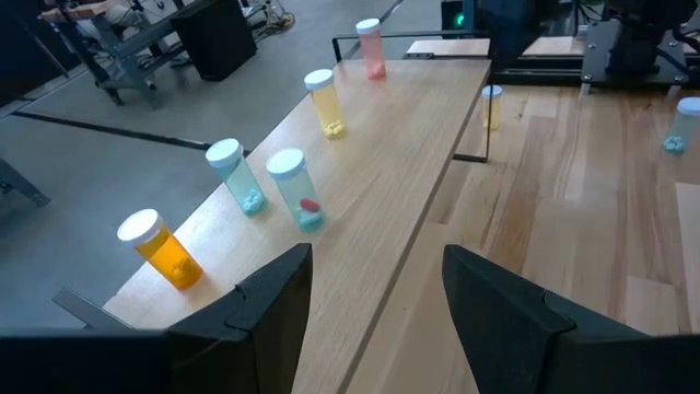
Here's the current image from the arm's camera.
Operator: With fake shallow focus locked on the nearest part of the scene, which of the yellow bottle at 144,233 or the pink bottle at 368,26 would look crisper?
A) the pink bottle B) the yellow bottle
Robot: B
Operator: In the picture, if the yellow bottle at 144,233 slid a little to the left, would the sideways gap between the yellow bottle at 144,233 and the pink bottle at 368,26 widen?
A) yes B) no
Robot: A
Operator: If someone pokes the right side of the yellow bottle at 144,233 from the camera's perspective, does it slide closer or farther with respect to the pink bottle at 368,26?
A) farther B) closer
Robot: A
